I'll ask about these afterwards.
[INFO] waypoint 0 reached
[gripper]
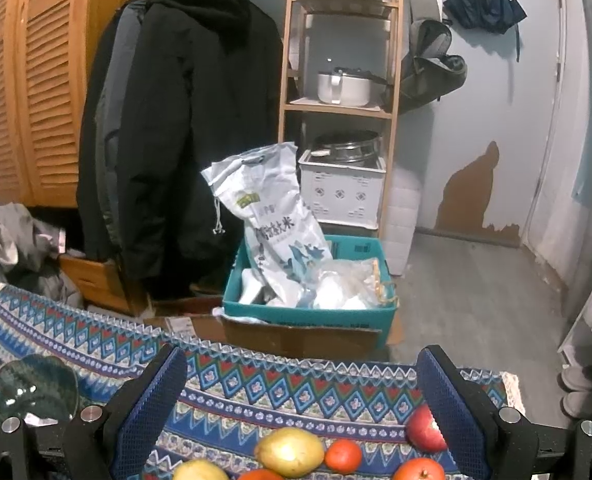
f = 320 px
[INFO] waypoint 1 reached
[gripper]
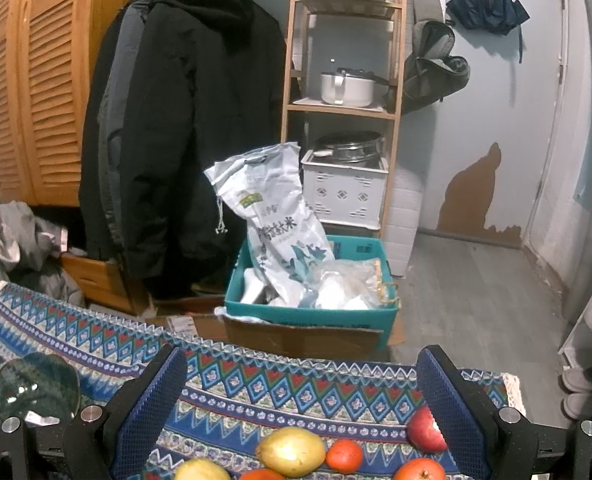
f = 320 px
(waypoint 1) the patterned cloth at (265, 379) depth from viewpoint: 0.428 metres
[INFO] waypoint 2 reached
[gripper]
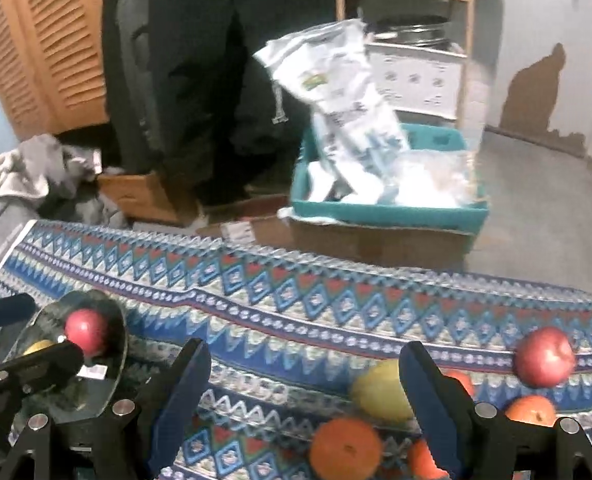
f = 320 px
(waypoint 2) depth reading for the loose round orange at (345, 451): 0.224 metres
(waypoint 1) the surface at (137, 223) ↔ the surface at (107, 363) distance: 0.335 metres
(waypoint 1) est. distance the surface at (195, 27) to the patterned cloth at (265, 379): 0.743 metres
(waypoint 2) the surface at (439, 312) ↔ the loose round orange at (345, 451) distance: 0.203 metres
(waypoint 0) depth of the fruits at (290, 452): 0.296 metres
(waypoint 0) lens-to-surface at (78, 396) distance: 0.327 metres
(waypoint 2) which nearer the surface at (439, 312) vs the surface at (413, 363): the surface at (413, 363)
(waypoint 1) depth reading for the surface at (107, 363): 0.442 metres
